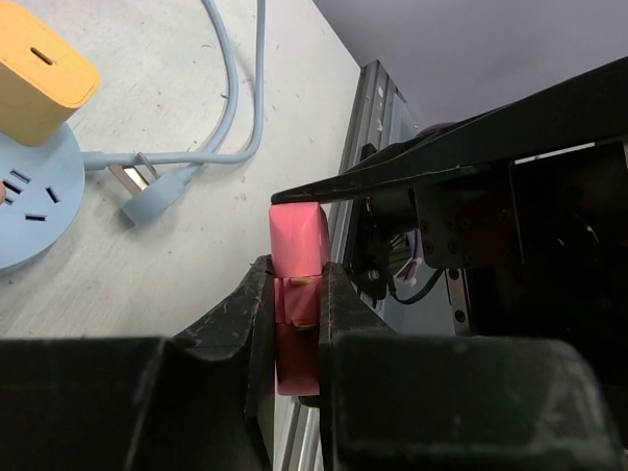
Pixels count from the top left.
would 0.1 m of forward travel leave the gripper short of the round light-blue power strip
no
How far forward until the jaws are level with the yellow cube-shaped charger, in metres? Leave out the unit.
0.059
Determine if the round light-blue power strip is positioned left of the end effector.
yes
gripper has to go right for the yellow cube-shaped charger?
no
